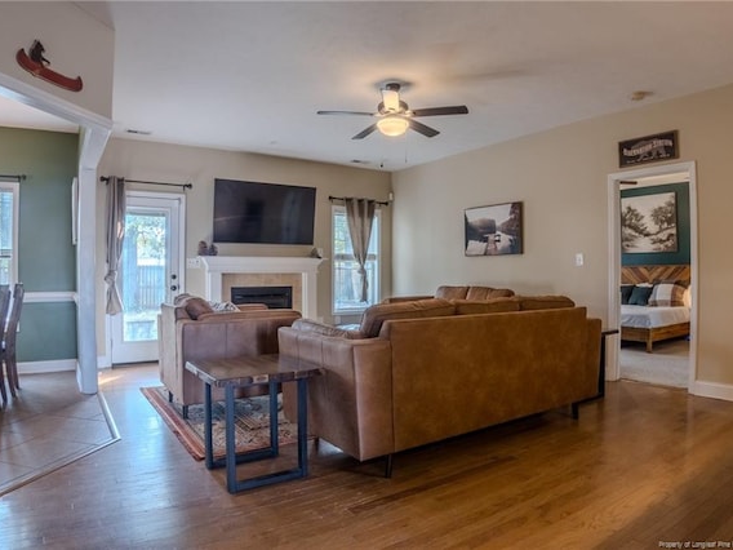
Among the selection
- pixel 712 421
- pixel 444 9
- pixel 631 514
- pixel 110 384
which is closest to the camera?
pixel 631 514

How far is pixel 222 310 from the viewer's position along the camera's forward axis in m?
4.10

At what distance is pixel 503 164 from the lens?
6.16 metres

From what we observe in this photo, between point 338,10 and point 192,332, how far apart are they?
2.43 metres

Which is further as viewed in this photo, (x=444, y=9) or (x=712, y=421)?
(x=712, y=421)

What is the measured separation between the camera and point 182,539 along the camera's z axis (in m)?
2.12

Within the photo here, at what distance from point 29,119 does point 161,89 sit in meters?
1.90

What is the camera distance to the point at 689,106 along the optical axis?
14.5ft

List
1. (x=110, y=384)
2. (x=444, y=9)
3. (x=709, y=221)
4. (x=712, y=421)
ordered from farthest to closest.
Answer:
(x=110, y=384), (x=709, y=221), (x=712, y=421), (x=444, y=9)

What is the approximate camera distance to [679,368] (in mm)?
5510

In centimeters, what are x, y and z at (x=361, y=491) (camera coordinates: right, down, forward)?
(-2, 111, 256)

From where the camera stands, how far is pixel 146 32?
3.35 m

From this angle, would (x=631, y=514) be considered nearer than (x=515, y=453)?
Yes

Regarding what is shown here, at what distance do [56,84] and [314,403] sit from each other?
2.37 m

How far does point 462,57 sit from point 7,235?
16.8 feet

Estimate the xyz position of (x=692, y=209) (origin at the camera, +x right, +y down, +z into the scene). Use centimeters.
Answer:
(293, -59, 438)

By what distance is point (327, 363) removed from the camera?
2822 mm

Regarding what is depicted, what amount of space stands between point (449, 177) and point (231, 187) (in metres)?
2.98

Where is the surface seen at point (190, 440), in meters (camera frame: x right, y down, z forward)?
(-1.16, 1.09, 3.33)

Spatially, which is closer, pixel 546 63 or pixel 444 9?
pixel 444 9

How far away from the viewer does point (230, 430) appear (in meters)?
2.59

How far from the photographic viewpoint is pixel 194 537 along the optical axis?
2128 millimetres

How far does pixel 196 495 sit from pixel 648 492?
2.27 m
